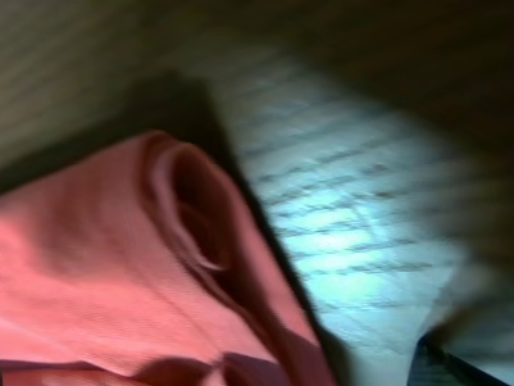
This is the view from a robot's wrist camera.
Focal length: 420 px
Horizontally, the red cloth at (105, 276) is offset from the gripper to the left.
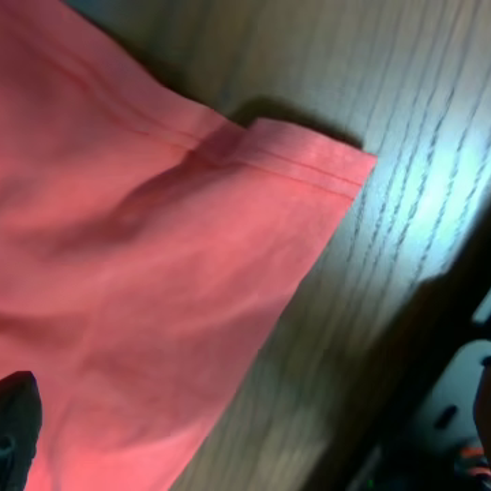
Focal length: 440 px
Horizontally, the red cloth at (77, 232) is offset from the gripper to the left.
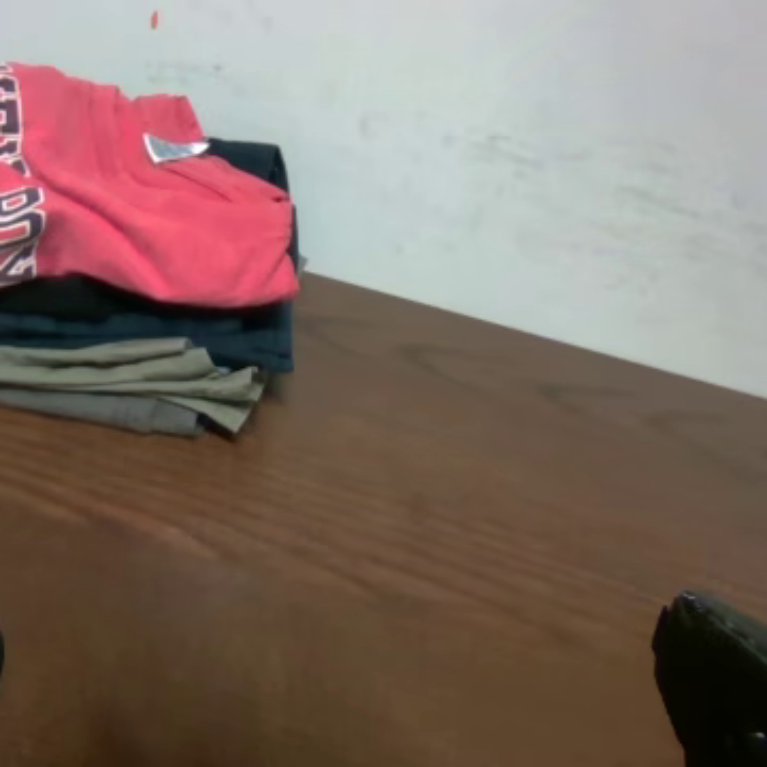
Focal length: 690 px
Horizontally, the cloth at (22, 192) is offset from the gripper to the left.
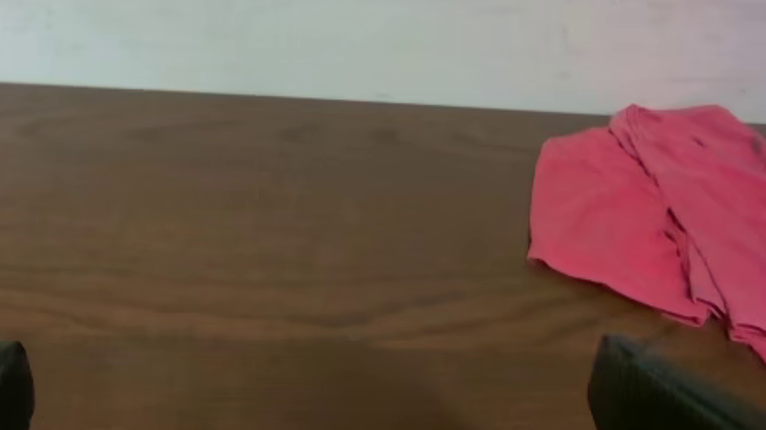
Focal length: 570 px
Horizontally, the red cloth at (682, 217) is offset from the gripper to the right.
